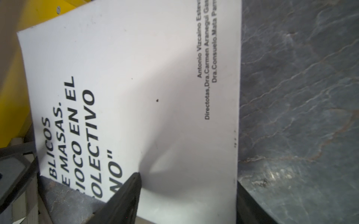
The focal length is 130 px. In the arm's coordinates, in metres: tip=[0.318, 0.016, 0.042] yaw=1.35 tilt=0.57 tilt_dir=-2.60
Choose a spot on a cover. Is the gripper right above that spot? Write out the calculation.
Cover: at (135, 77)
Going straight down, the gripper lands at: (179, 179)
Offset right in the image ~ -0.025 m
Offset up in the image ~ 0.070 m
Image right, in the arm's axes = (cos(yaw), sin(yaw)) = (cos(1.35), sin(1.35)) = (0.219, 0.976)
Image up, in the arm's axes = (-sin(yaw), cos(yaw)) = (-0.976, 0.219)
Move = offset right * image right + offset up * image up = -0.025 * (0.219, 0.976) + 0.070 * (-0.976, 0.219) = (-0.074, -0.009) m
Goal = tip + move = (0.318, 0.016) + (-0.074, -0.009) = (0.244, 0.007) m
Distance to move = sqrt((-0.074)**2 + (-0.009)**2) = 0.075 m
Lined up (within 0.02 m)? 0.075 >= 0.02, so no
